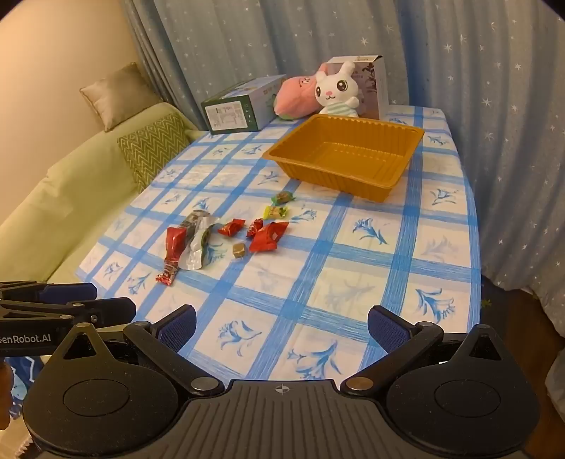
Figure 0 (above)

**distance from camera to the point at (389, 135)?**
Roughly 19.4 inches

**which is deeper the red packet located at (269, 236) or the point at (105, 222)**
The point at (105, 222)

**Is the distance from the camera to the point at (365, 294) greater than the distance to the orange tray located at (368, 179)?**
No

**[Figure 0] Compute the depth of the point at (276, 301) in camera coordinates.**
Roughly 13.8 inches

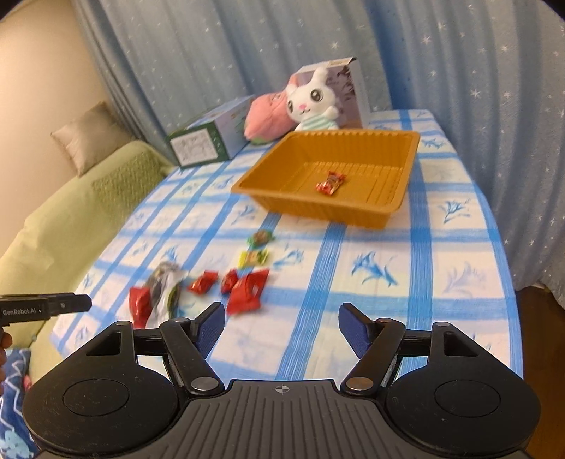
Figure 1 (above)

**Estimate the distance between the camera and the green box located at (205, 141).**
Roughly 26.8 inches

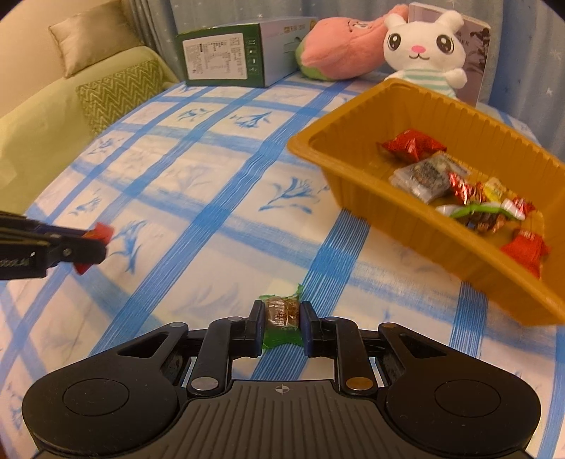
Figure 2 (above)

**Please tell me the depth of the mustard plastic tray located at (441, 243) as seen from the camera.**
Roughly 6.1 inches

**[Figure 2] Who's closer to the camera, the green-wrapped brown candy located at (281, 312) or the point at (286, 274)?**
The green-wrapped brown candy located at (281, 312)

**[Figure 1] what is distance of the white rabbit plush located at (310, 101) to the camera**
Roughly 19.9 inches

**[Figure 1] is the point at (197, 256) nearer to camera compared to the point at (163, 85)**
Yes

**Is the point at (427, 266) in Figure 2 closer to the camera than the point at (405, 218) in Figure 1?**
Yes

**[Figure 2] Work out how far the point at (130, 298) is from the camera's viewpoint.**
Roughly 7.3 inches

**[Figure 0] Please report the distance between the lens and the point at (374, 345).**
Roughly 10.8 inches

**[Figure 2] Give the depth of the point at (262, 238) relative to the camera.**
Roughly 8.4 inches

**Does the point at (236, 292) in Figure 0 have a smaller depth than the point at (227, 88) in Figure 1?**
Yes

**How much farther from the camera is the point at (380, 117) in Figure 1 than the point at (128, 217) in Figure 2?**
15.8 inches

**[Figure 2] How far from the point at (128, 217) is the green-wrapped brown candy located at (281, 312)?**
Roughly 8.1 inches

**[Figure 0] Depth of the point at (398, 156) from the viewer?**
Roughly 19.7 inches

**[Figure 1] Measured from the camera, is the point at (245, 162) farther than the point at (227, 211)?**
Yes

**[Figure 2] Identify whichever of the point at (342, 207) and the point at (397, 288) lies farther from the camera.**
The point at (342, 207)

